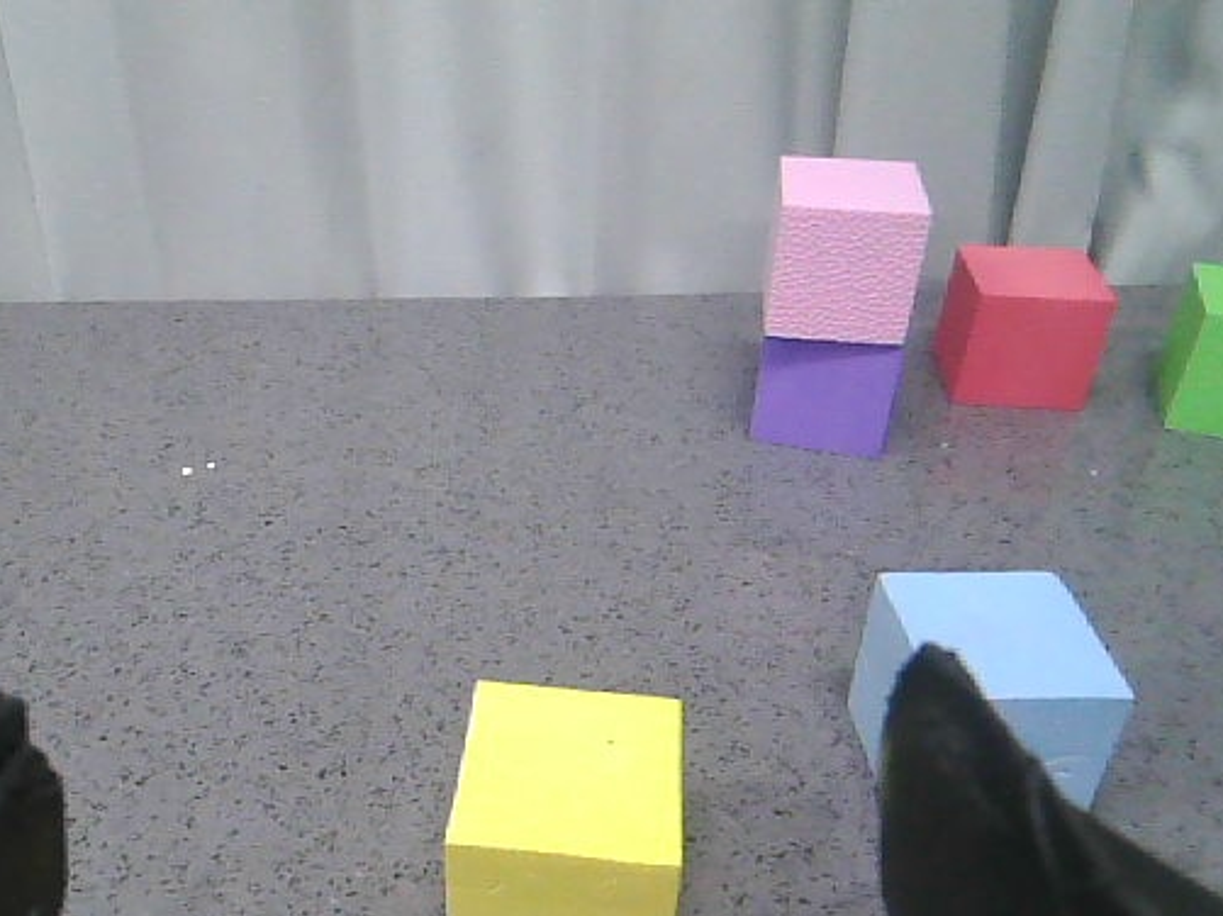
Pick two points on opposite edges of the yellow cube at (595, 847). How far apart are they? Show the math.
Actual size ~ 5.9 cm
Opposite edges: (446, 833), (681, 855)
Apparent size = sqrt((681 - 446)**2 + (855 - 833)**2) = 236 px
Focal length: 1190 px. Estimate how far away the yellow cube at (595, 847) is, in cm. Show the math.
Depth = focal length * actual size / apparent size = 1190 * 5.9 / 236 = 29.8 cm
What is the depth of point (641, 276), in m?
0.704
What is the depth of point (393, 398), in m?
0.606
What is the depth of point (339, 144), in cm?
65.7
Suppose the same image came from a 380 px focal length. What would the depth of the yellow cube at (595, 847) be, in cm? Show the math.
Depth = focal length * actual size / apparent size = 380 * 5.9 / 236 = 9.5 cm
